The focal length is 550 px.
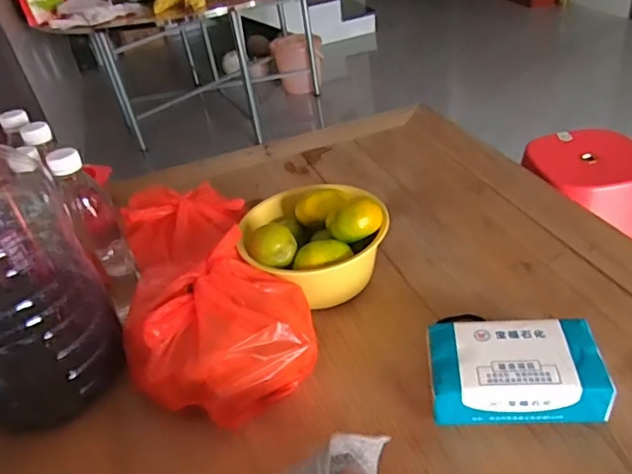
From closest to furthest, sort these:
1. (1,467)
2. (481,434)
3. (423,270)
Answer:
(481,434), (1,467), (423,270)

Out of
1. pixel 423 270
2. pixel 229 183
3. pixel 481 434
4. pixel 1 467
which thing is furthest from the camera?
pixel 229 183

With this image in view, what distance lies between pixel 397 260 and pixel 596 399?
319 mm

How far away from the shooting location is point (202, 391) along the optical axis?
1.746ft

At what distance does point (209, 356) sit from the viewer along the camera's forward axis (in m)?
0.526

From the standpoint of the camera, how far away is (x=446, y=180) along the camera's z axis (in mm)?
880

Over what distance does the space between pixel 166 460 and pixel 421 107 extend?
837mm

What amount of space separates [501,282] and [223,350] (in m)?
0.353

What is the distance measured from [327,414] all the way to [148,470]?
0.594ft

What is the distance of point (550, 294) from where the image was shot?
24.76 inches

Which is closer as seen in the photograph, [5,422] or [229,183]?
[5,422]

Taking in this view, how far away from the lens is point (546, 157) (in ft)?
4.405

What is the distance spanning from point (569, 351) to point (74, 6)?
2567 millimetres

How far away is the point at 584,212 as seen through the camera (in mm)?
746

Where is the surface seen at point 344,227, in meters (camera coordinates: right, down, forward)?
(0.034, -0.012, 0.635)

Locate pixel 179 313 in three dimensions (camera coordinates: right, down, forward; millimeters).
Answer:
(-135, 76, 551)

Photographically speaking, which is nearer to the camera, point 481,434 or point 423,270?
point 481,434

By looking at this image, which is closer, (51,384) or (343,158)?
(51,384)

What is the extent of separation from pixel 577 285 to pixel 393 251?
0.237 m

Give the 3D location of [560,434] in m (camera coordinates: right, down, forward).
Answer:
(0.224, 0.181, 0.491)

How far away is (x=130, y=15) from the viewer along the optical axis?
2.364 metres

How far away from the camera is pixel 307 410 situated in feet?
1.829

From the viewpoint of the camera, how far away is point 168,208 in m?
0.757
